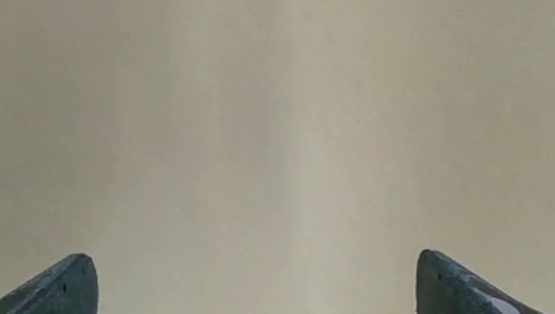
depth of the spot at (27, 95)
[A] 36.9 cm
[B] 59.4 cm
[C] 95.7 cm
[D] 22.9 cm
D
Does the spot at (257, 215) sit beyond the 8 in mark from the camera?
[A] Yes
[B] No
A
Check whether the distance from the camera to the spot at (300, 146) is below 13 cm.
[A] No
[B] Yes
A
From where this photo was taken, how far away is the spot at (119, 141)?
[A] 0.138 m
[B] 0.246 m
B
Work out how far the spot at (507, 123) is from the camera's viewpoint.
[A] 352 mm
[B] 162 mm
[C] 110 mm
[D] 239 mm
A
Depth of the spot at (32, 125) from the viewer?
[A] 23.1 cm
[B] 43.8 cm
A
